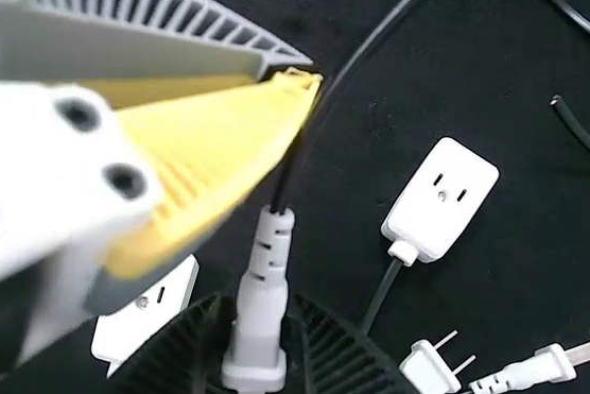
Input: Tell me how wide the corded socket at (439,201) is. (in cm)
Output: 2.9 cm
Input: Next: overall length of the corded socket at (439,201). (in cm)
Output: 5.7 cm
